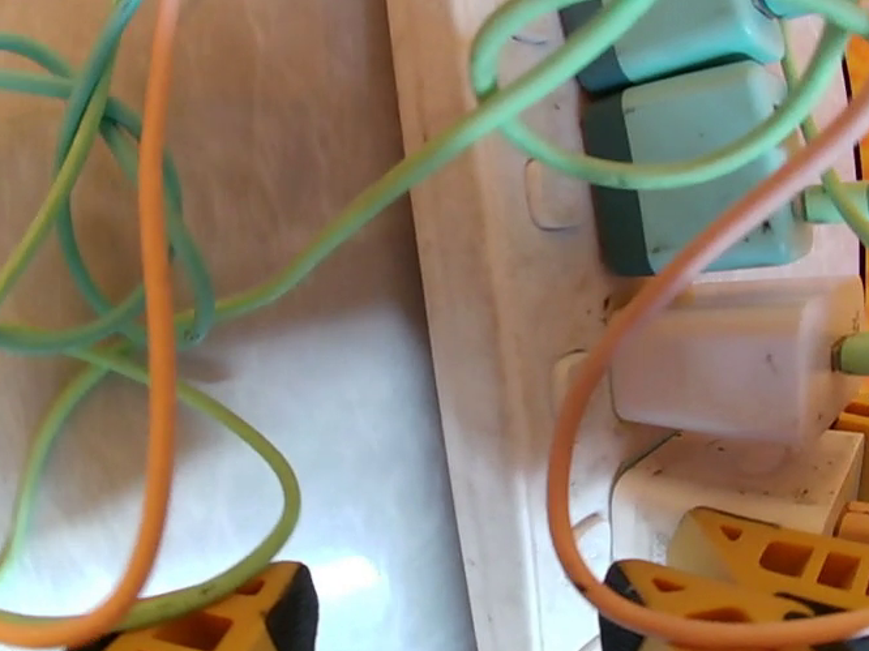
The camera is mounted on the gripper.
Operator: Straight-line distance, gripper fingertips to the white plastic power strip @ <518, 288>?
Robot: Approximately 57 mm.
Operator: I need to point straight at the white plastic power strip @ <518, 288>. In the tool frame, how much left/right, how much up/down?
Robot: Right 11 mm, up 37 mm.
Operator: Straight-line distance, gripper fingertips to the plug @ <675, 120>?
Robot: Approximately 97 mm.
